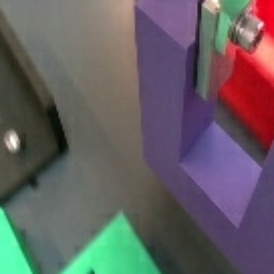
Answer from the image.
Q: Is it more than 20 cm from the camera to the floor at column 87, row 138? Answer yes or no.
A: yes
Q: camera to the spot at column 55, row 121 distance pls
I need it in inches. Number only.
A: 8.7
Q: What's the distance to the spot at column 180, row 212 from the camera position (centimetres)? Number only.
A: 22.5
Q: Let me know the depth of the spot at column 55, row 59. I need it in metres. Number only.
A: 0.287
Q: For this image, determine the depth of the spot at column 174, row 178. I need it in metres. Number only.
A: 0.197
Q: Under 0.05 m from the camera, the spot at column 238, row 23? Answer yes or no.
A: no
